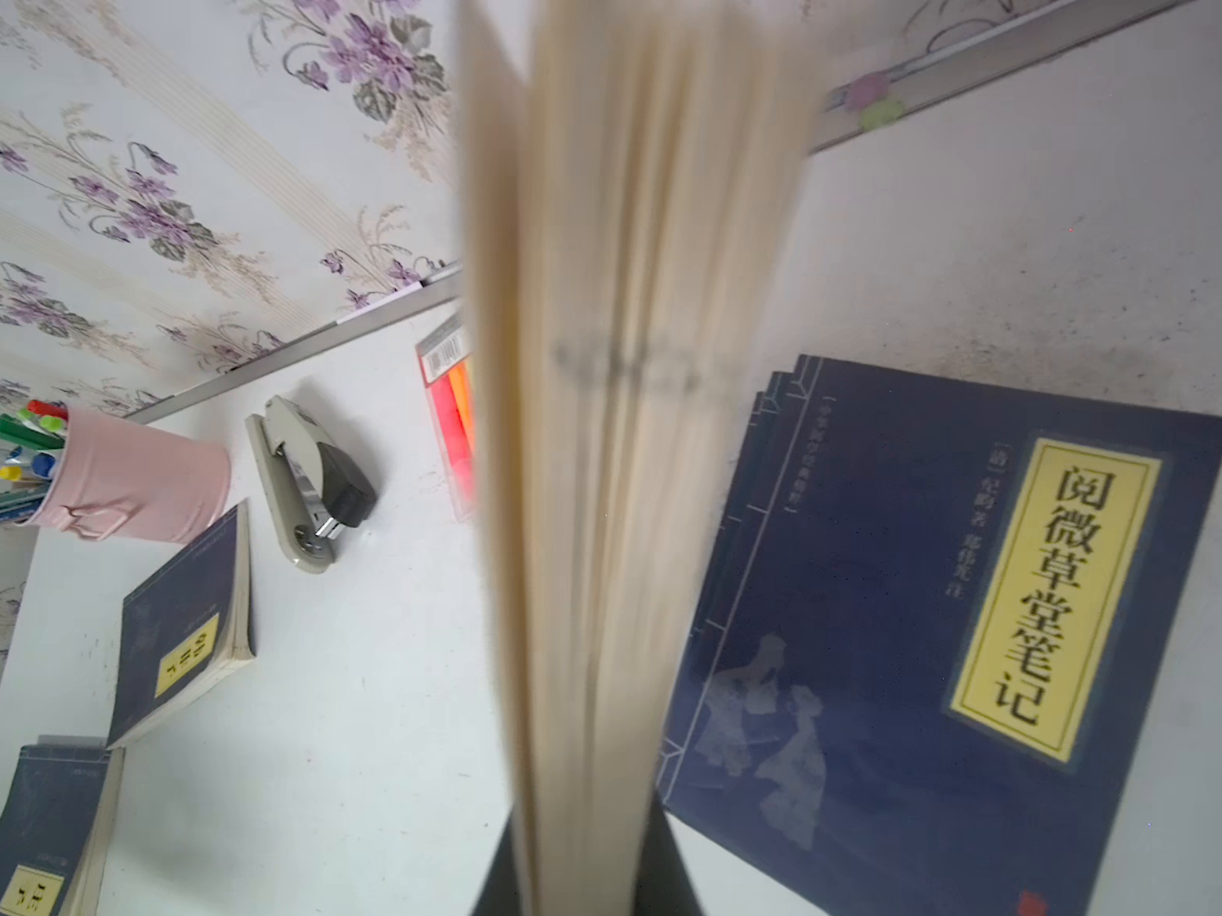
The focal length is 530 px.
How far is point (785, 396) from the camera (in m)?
0.218
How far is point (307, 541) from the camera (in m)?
0.367
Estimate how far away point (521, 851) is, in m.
0.067
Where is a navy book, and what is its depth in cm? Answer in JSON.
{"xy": [19, 886], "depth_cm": 46.1}
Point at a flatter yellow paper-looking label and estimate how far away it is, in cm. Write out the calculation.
Position in the image: (1042, 628)
Endpoints: (1008, 736), (1098, 448)
Span in pixels = √((1098 - 1008)² + (736 - 448)²) = 302 px
True span ≈ 8.6 cm
Depth = focal length × true span / span in pixels = 530 × 8.6 / 302 = 15.1 cm
